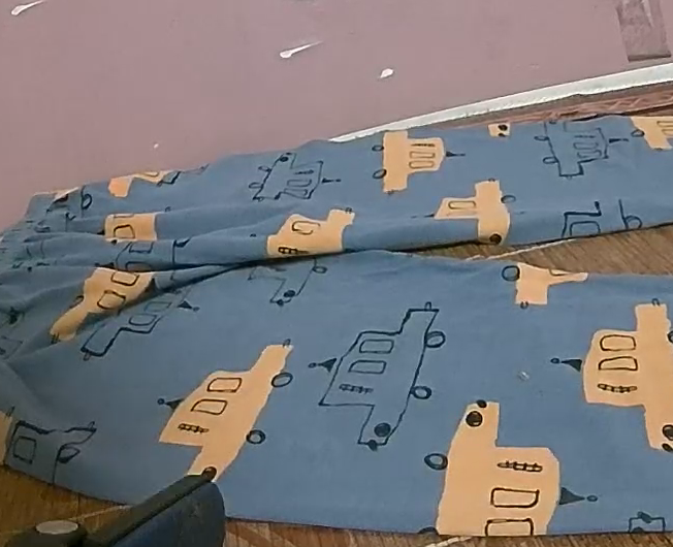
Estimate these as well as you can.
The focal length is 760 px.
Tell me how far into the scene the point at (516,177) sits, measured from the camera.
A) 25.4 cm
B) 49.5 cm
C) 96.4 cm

B

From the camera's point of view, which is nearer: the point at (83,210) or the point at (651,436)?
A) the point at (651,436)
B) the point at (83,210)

A

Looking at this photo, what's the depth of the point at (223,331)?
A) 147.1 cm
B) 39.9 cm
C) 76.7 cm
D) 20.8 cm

B

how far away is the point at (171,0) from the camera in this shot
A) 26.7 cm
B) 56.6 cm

B

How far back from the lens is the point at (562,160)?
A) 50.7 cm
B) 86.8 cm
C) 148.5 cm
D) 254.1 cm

A

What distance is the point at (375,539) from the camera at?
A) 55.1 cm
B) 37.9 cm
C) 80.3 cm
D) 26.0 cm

D

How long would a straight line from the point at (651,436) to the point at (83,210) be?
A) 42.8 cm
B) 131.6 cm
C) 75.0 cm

A

